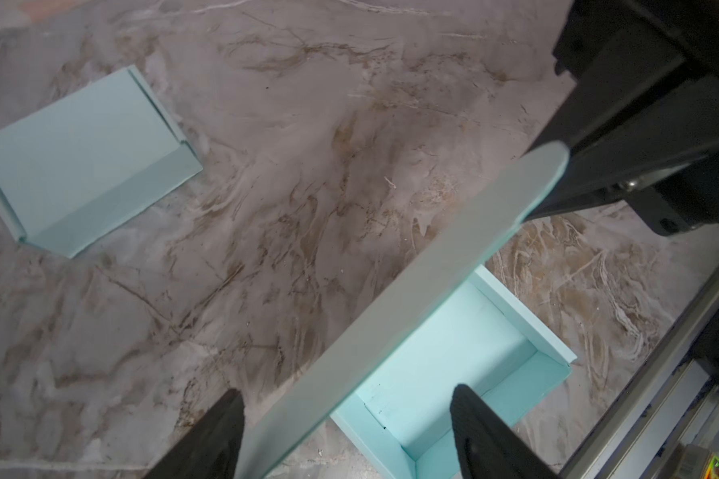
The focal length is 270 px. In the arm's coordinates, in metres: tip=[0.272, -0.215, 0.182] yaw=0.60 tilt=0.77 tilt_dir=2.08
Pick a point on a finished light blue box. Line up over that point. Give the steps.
Finished light blue box: pixel (74, 170)
Spot straight below the gripper: (328, 363)
Error right in the picture ≈ -0.229 m
Error up in the picture ≈ 0.156 m
Picture right, in the arm's axes = (cos(yaw), sin(yaw)) = (cos(0.60), sin(0.60)) = (0.825, 0.565)
Picture up, in the arm's axes = (-sin(yaw), cos(yaw)) = (-0.565, 0.825)
Move = error right · picture right + error up · picture up = -0.229 · (0.825, 0.565) + 0.156 · (-0.565, 0.825) = (-0.277, -0.001) m
Target = tip + move = (0.272, -0.215) + (-0.277, -0.001) = (-0.005, -0.216) m
Length of the move = √((-0.277)² + (-0.001)²) = 0.277 m
Already lined up (within 0.02 m)? 0.277 ≥ 0.02, so no
